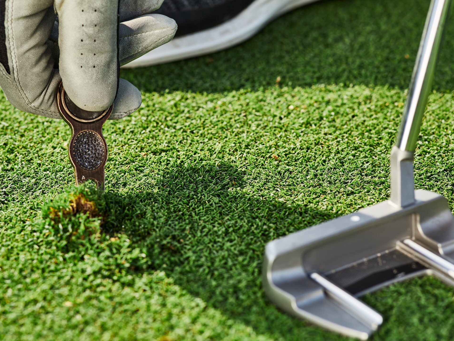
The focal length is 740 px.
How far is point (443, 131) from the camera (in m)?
0.446
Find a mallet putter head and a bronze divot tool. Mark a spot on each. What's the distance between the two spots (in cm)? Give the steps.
Mallet putter head: pixel (374, 261), depth ≈ 34.2 cm
Bronze divot tool: pixel (85, 139), depth ≈ 37.2 cm
Offset in the image plane ≈ 15.2 cm
Depth offset = 37.2 - 34.2 = 3.0 cm
Straight-line distance = sqrt(offset in the image plane^2 + depth offset^2) = sqrt(15.2^2 + 3.0^2) = 15.5 cm
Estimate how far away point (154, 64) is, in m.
0.532
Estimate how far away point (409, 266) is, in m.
0.340
